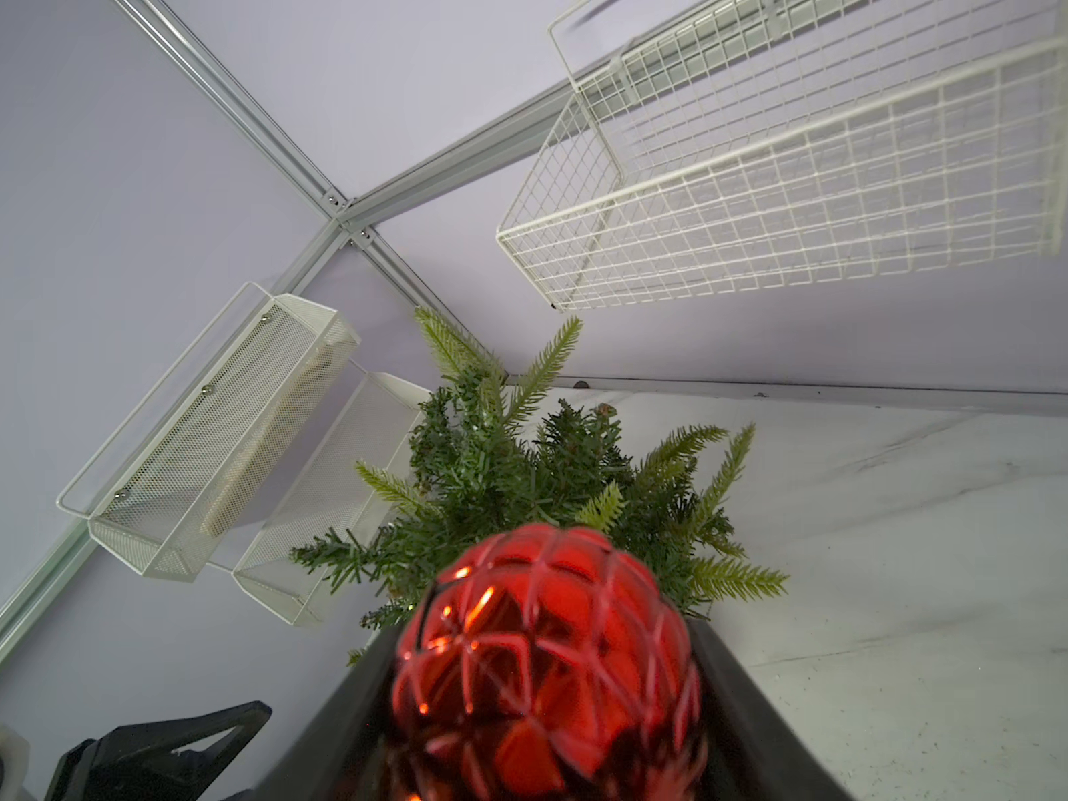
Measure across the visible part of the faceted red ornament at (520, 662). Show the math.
True size ≈ 4.7 cm
Edge pixels: (396, 662), (693, 662)
Size in pixels = 693 - 396 = 297 px
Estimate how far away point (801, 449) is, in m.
0.50
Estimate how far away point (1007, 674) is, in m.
0.33
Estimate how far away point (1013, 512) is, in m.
0.37
